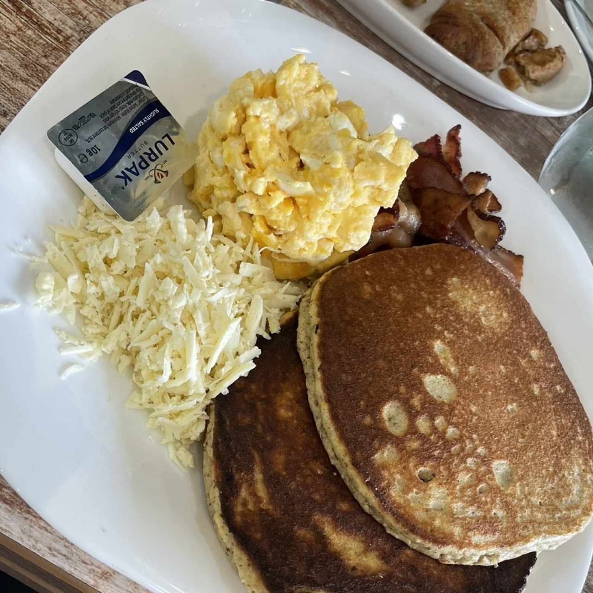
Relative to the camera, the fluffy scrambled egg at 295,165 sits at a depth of 34.1 centimetres.
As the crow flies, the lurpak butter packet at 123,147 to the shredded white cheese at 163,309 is 6.7 centimetres.
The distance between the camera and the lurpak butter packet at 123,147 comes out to 33.5 centimetres.
